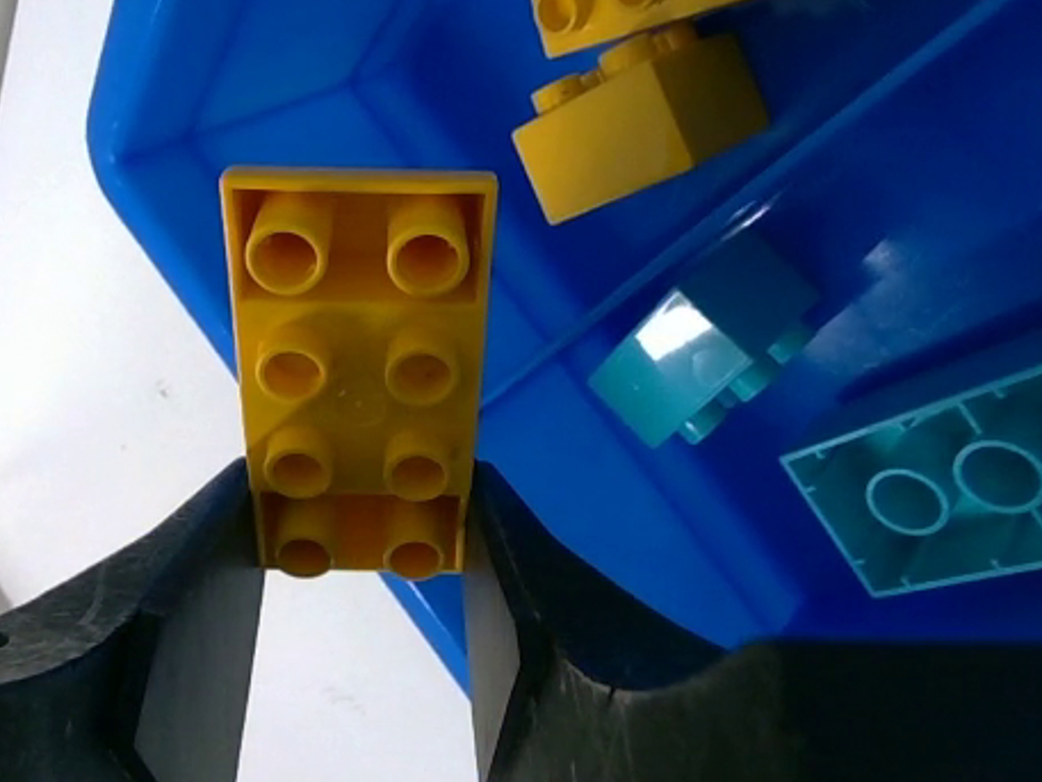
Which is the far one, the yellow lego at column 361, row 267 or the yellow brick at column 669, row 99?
The yellow brick.
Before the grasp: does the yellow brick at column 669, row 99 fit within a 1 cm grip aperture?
No.
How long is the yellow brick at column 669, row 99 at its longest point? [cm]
About 4 cm.
